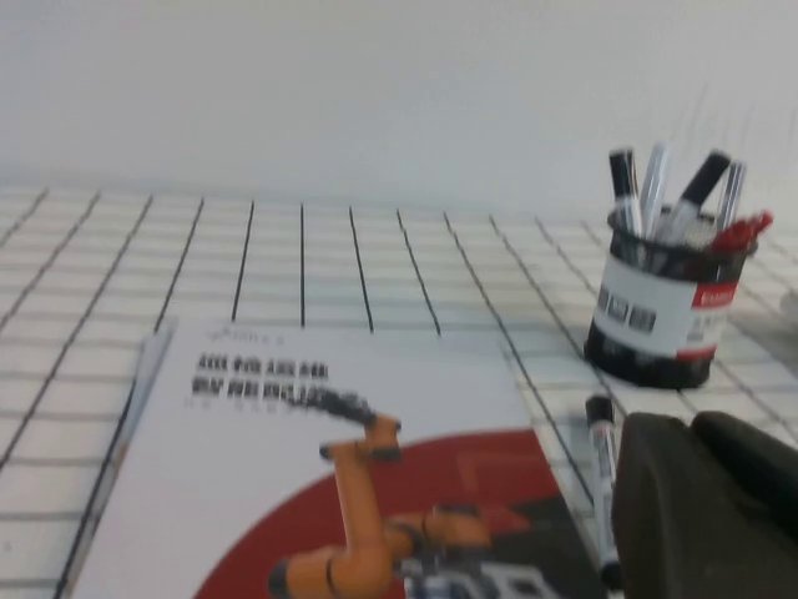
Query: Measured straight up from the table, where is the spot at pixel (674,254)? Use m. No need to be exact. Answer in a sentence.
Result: Relative to the table, the height of the spot at pixel (674,254) is 0.09 m.
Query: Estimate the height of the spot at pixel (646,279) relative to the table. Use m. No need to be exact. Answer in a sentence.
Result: The spot at pixel (646,279) is 0.07 m above the table.
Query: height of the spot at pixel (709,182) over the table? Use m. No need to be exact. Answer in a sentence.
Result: Relative to the table, the height of the spot at pixel (709,182) is 0.12 m.
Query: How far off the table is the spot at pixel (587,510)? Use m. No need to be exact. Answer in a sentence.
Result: The spot at pixel (587,510) is 0.00 m above the table.
